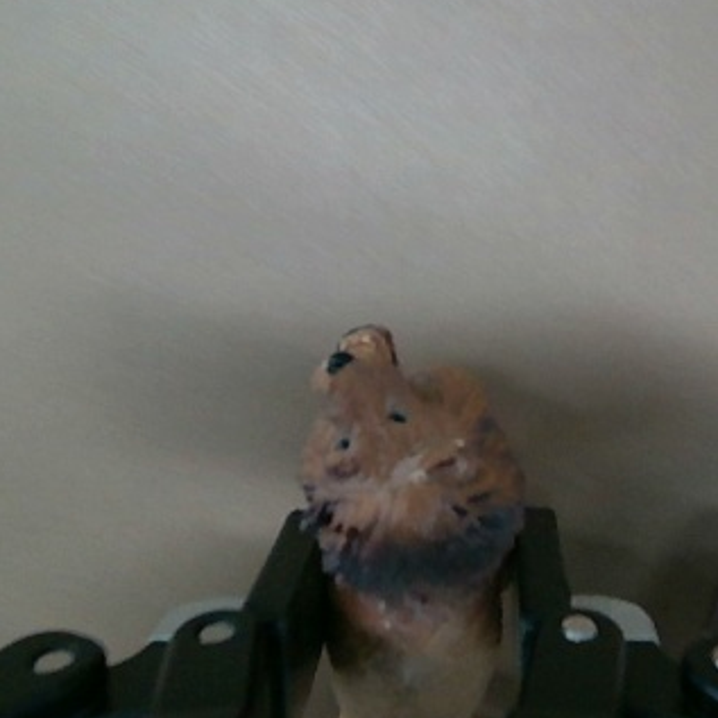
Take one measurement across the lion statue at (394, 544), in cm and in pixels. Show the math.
Physical size ≈ 2.9 cm
Edges: (318, 544), (513, 544)
Size in the image = 513 - 318 = 195 px
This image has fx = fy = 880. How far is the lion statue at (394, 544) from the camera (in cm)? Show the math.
Depth = focal length × physical size / size in the image = 880 × 2.9 / 195 = 13.1 cm
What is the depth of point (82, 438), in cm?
19.3
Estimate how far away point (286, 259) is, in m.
0.192
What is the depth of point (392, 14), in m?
0.191
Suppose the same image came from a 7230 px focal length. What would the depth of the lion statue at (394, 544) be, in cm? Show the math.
Depth = focal length × physical size / size in the image = 7230 × 2.9 / 195 = 107.5 cm
